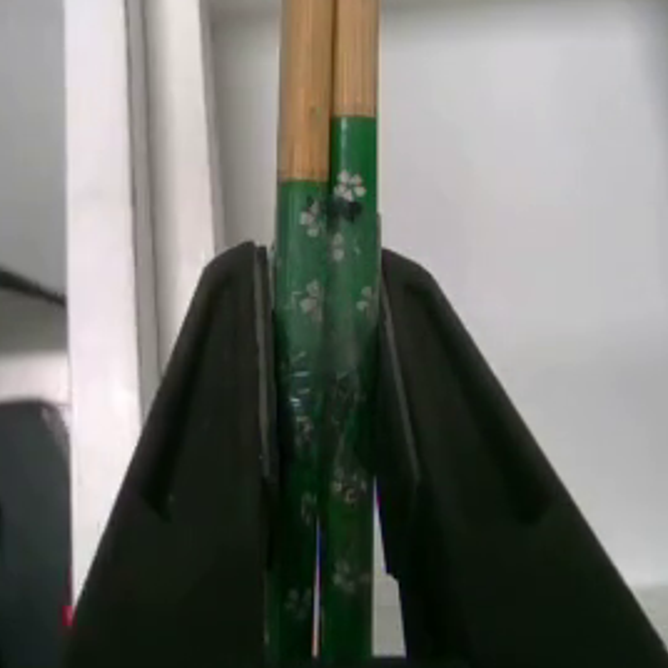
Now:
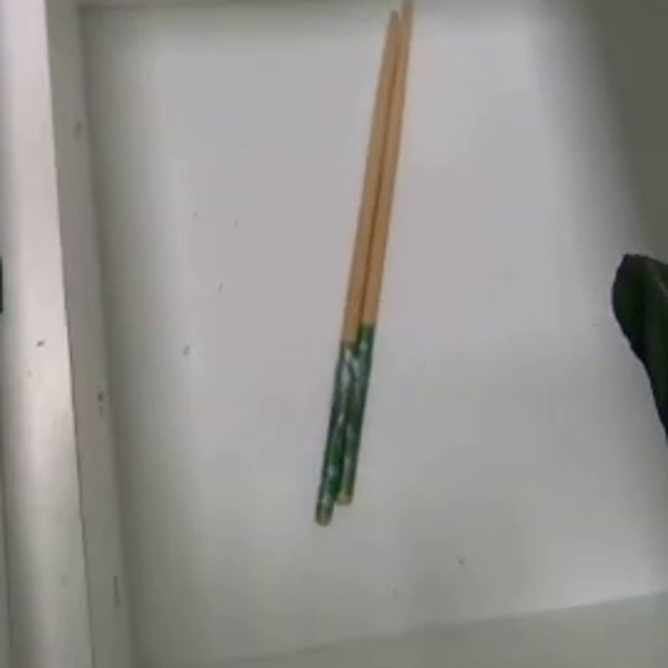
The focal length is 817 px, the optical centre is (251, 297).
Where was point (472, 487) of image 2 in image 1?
[568, 464]
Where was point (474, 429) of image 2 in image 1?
[571, 411]
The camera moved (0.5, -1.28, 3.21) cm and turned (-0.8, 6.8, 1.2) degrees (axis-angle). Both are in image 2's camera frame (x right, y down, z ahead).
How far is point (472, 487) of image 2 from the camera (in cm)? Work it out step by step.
Same point in image 1: (568, 464)
Lens distortion: small
Without the rotation = (568, 464) rotated by (0.8, -6.8, -1.2) degrees = (463, 441)
Parallax in y = 441 - 487 = -46 px
Pixels from centre = 441 - 297 = 144 px
Depth = (focal length * move down - pixels from centre * move ahead) / parallax = (817 * (-1.28) - 144 * 3.21) / (-46) = (-1045.76 - 462.24) / (-46) = -1508 / (-46) = 32.8 cm
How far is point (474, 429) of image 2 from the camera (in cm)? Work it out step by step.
Same point in image 1: (571, 411)
Lens distortion: small
Without the rotation = (571, 411) rotated by (0.8, -6.8, -1.2) degrees = (465, 390)
Parallax in y = 390 - 429 = -39 px
Pixels from centre = 390 - 297 = 93 px
Depth = (focal length * move down - pixels from centre * move ahead) / parallax = (817 * (-1.28) - 93 * 3.21) / (-39) = (-1045.76 - 298.53) / (-39) = -1344.29 / (-39) = 34.5 cm
